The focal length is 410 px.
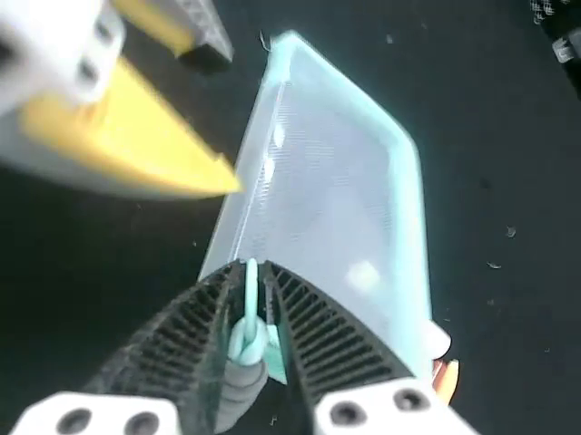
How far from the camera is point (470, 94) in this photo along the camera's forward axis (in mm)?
326

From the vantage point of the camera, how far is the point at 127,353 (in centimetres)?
8.6

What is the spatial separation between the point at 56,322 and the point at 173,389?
0.162 m

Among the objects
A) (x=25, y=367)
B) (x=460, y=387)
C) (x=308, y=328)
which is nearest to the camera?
(x=308, y=328)

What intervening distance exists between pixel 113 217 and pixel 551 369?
0.323 metres

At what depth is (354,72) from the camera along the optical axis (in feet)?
0.962

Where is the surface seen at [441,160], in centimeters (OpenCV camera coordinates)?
(10.9, -4.3, 30.6)

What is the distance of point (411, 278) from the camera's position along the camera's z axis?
0.829ft

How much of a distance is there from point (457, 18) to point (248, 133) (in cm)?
21.4

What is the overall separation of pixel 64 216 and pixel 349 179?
160mm

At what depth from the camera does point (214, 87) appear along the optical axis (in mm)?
256

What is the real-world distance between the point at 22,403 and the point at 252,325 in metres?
0.153

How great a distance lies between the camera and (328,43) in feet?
0.952

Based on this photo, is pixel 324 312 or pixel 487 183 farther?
pixel 487 183

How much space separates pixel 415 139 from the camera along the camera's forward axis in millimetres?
301

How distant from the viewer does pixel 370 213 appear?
0.829ft

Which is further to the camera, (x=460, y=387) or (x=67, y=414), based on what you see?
(x=460, y=387)

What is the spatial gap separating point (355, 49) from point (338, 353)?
0.259 meters

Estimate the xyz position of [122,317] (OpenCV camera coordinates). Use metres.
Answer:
(-0.092, 0.053, 0.217)

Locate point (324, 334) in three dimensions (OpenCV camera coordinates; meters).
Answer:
(0.007, 0.027, 0.096)

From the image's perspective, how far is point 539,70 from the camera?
36.0 centimetres

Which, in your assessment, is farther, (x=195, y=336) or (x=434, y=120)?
(x=434, y=120)

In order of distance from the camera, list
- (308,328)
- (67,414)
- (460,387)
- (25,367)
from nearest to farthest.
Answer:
(67,414), (308,328), (25,367), (460,387)
